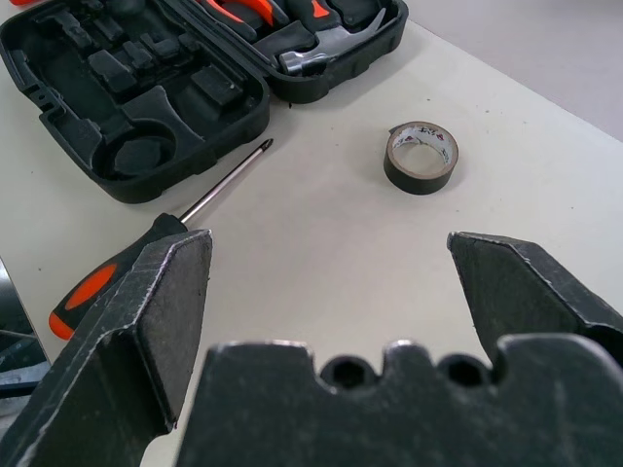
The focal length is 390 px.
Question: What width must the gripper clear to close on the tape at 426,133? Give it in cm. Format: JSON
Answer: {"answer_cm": 4.5}

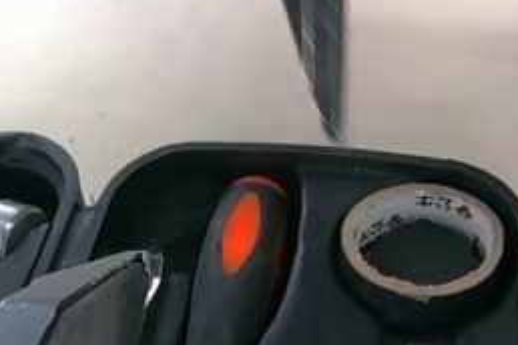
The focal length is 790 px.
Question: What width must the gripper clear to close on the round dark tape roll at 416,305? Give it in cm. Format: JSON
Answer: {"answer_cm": 4.8}

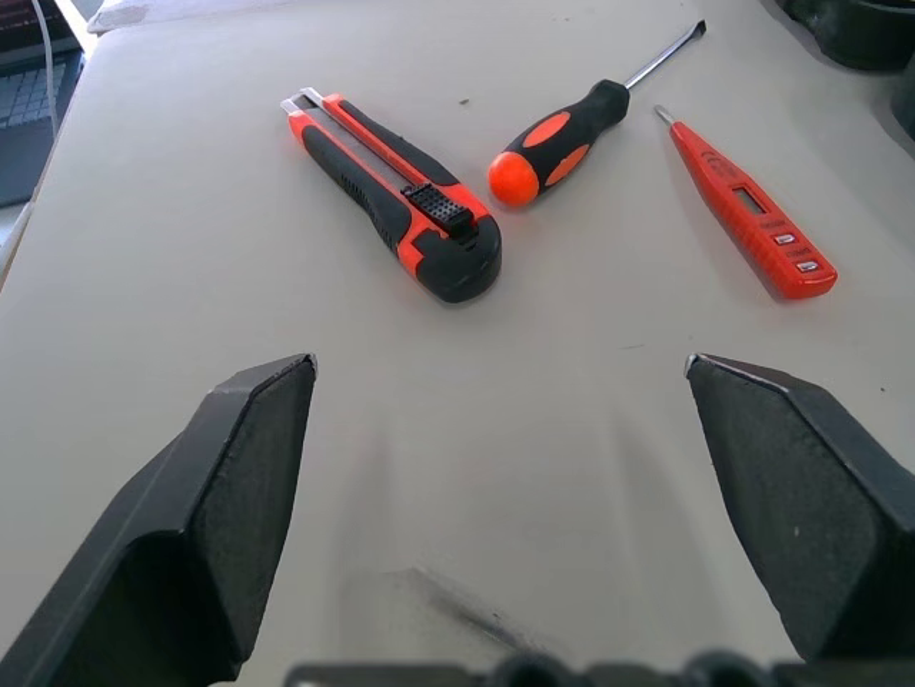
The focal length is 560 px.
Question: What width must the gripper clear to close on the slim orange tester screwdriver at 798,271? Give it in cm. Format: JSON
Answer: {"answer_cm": 1.8}

